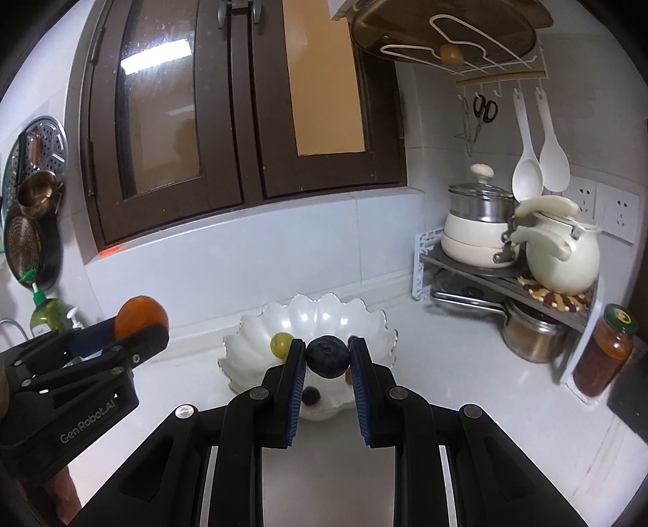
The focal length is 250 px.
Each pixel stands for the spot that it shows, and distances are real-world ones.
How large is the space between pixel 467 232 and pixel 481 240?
0.031m

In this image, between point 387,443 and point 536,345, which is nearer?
point 387,443

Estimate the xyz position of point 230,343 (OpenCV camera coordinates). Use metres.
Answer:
(-0.166, 0.109, 0.395)

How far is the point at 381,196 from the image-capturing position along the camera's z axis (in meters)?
0.504

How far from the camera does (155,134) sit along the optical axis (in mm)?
358

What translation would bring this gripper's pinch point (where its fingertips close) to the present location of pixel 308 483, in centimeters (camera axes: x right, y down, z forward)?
(-2.4, 20.8, 9.5)

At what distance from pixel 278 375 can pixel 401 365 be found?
0.355 metres

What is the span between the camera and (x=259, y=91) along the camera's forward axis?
38.6 cm

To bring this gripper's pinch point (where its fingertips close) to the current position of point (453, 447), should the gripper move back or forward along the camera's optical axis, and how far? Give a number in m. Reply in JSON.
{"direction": "back", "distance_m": 0.074}

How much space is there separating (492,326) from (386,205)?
0.351 metres

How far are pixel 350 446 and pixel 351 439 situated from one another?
12mm

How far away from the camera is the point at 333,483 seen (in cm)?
22.3

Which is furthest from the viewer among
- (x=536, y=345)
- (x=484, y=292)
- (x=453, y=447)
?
(x=484, y=292)

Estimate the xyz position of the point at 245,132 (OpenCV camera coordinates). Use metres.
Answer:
(-0.163, -0.291, 0.417)

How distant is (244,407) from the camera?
6.6cm

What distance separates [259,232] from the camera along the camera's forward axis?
442 mm

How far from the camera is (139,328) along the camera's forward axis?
125mm

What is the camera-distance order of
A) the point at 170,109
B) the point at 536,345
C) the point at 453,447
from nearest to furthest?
the point at 453,447 < the point at 536,345 < the point at 170,109

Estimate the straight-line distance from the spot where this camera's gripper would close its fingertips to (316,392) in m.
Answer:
0.239

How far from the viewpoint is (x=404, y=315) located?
0.528 meters

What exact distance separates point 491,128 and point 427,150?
0.567 ft

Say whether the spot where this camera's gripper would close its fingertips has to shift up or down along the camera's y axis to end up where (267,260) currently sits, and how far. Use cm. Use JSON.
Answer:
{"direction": "up", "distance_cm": 7.2}

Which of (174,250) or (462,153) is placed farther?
(462,153)

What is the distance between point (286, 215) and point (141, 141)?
36.6cm

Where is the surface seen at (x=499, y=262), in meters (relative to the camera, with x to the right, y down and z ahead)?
(0.309, -0.031, 0.372)

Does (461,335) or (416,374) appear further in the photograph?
(461,335)

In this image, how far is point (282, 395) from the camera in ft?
0.248
